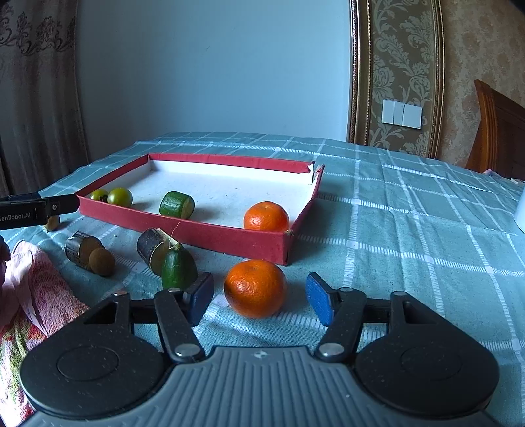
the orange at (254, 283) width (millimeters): 40
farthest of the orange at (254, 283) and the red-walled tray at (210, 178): red-walled tray
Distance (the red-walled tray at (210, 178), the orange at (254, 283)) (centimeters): 27
